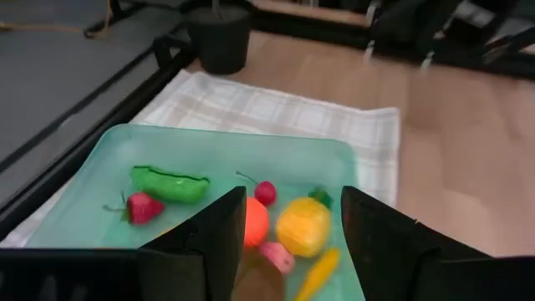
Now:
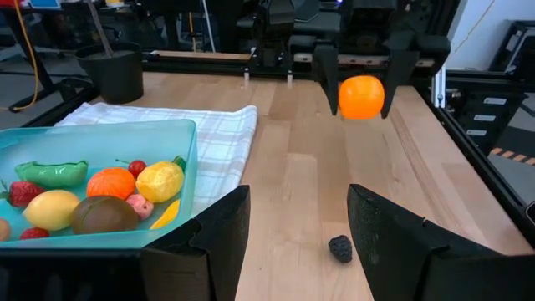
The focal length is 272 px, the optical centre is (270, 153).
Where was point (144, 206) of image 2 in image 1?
[286, 261]
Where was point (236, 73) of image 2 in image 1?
[353, 44]
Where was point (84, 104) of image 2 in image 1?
[182, 71]
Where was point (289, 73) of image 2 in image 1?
[428, 57]
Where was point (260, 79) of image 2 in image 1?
[384, 58]
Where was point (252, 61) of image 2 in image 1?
[374, 30]
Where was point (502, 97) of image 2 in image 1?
out of view
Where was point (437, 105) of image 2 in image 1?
out of view
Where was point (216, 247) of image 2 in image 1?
on the gripper
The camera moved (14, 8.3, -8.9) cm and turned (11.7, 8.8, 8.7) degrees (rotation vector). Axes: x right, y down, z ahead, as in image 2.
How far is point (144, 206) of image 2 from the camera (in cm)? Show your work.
Same point in image 1: (286, 261)
Lens distortion: small
Without the rotation = (286, 261) rotated by (-11.7, -8.8, -8.7) degrees = (266, 331)
Parallax in y = 331 - 206 = 125 px
Pixels from centre = 331 - 153 = 178 px
Depth = (focal length * move down - pixels from centre * move ahead) / parallax = (272 * 8.3 - 178 * (-8.9)) / 125 = (2257.6 - (-1584.2)) / 125 = 3841.8 / 125 = 30.7 cm
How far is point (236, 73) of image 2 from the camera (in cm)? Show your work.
Same point in image 1: (353, 44)
Lens distortion: small
Without the rotation = (353, 44) rotated by (-11.7, -8.8, -8.7) degrees = (294, 99)
Parallax in x = 294 - 236 = 58 px
Pixels from centre = 294 - 270 = 24 px
Depth = (focal length * move right - pixels from centre * move ahead) / parallax = (272 * 14 - 24 * (-8.9)) / 58 = (3808 - (-213.6)) / 58 = 4021.6 / 58 = 69.3 cm
